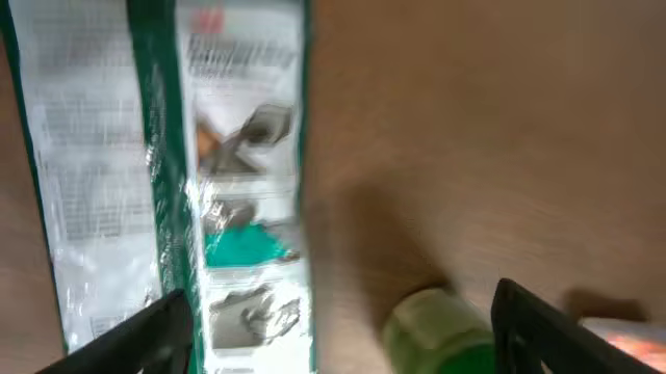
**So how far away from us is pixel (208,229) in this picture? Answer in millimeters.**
177

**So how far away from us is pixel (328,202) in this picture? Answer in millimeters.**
204

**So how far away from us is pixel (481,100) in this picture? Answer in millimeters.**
212

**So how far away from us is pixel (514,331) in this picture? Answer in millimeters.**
82

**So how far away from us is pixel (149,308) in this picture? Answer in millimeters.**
76

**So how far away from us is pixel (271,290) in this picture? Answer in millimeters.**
192

